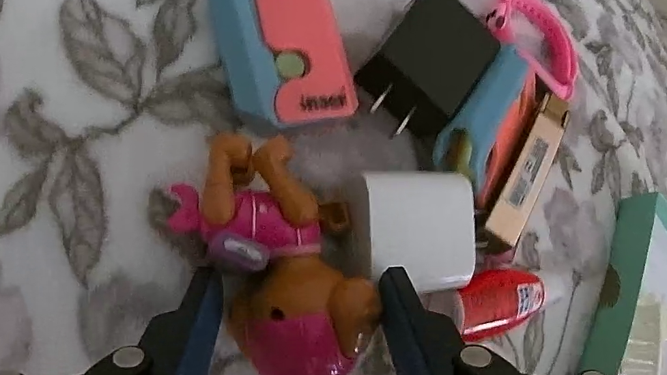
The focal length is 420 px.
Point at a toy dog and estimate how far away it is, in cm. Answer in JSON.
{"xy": [304, 320], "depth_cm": 10.6}
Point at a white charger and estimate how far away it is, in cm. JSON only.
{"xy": [409, 220], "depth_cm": 13.3}
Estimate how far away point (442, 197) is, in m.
0.139
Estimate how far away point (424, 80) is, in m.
0.148
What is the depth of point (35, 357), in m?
0.109
